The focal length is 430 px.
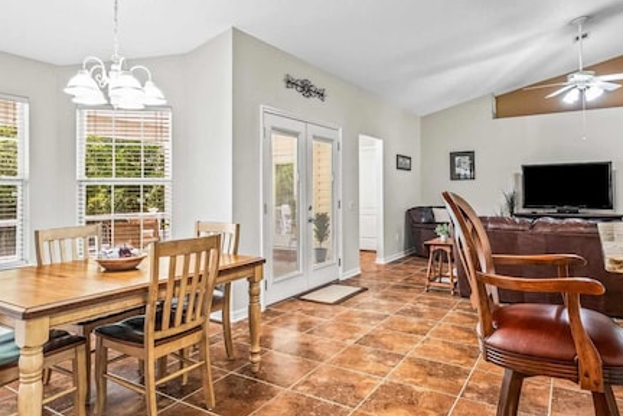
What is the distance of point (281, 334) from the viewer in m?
3.69

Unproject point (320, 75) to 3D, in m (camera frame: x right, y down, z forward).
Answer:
(0.11, -1.61, 5.20)

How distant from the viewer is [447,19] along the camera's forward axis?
4.40 meters

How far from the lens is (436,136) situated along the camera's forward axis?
8.56 meters

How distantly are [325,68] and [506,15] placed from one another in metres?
2.03

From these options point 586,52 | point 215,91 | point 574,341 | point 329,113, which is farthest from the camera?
point 586,52

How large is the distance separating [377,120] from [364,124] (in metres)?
0.53

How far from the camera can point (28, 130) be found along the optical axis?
3.85m

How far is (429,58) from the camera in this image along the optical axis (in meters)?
5.47

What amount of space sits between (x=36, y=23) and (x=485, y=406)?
13.5 ft

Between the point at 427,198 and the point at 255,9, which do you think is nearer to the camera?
the point at 255,9

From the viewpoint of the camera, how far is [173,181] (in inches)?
172

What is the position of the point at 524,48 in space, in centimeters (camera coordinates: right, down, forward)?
(283, -214, 580)

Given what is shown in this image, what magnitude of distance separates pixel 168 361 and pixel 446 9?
3936 millimetres

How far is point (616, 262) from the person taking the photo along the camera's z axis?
1063 millimetres

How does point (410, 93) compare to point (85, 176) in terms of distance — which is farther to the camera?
point (410, 93)

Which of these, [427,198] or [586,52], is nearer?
[586,52]

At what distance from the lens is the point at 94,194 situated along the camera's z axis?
417cm

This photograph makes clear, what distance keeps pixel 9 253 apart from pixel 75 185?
806 mm

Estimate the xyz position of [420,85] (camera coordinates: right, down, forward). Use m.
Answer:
(1.65, -1.86, 6.57)

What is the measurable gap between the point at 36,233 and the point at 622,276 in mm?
4819

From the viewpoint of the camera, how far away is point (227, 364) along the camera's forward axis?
10.1 feet

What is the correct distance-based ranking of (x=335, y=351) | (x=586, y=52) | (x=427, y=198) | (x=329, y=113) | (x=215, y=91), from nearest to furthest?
(x=335, y=351) < (x=215, y=91) < (x=329, y=113) < (x=586, y=52) < (x=427, y=198)
